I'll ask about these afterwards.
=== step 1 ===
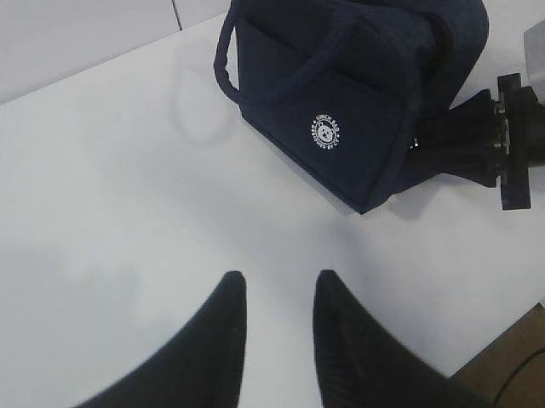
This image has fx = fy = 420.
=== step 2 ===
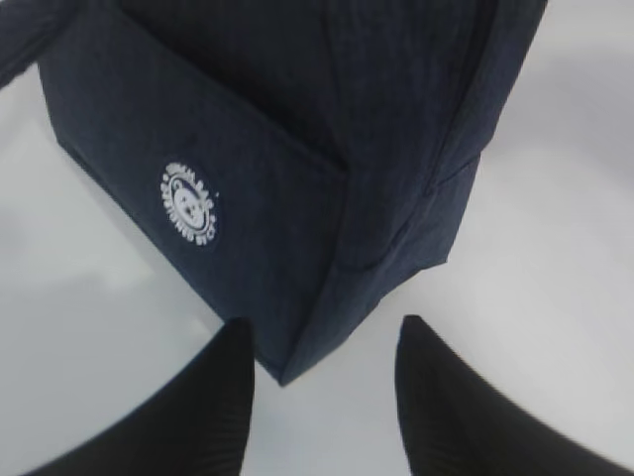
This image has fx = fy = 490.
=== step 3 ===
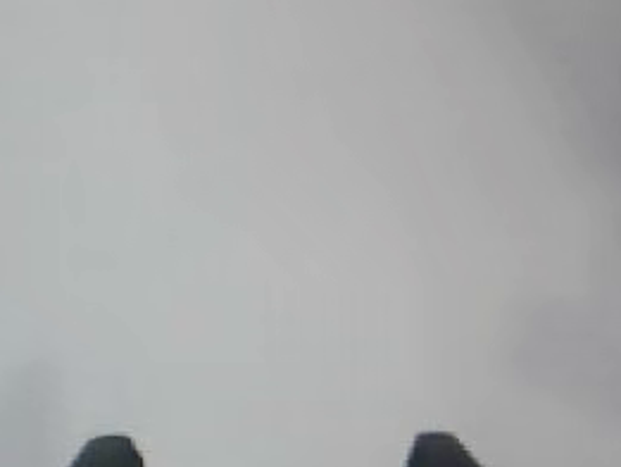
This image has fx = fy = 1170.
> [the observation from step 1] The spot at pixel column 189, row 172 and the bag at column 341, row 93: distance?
8.0 inches
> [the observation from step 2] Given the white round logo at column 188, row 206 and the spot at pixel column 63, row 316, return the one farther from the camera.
the spot at pixel column 63, row 316
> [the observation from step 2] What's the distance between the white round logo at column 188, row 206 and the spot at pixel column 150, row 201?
1.3 inches
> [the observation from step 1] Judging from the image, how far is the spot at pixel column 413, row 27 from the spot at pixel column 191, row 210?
10.4 inches
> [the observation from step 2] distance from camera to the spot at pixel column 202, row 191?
6.5 inches
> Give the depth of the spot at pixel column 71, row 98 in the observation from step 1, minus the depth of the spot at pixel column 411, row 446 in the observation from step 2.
17.5 inches
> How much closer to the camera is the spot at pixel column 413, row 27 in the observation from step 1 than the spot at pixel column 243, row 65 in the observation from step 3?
7.1 inches
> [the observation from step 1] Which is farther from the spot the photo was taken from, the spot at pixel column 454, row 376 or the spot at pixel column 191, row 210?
the spot at pixel column 191, row 210
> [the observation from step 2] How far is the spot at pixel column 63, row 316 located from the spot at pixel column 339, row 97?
7.4 inches
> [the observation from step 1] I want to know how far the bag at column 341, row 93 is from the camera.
13.2 inches
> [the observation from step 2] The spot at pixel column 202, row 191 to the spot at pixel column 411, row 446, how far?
4.0 inches
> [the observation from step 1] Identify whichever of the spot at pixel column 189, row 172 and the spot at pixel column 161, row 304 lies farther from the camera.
the spot at pixel column 189, row 172
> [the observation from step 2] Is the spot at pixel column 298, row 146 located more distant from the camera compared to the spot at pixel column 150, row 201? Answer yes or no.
no
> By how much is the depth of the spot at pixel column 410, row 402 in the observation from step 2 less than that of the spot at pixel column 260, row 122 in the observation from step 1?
14.1 inches
